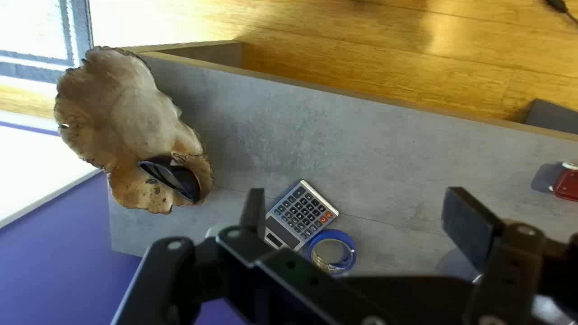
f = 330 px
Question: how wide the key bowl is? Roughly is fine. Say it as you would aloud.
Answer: Twenty-nine centimetres

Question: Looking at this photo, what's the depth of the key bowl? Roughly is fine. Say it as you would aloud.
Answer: Sixty-one centimetres

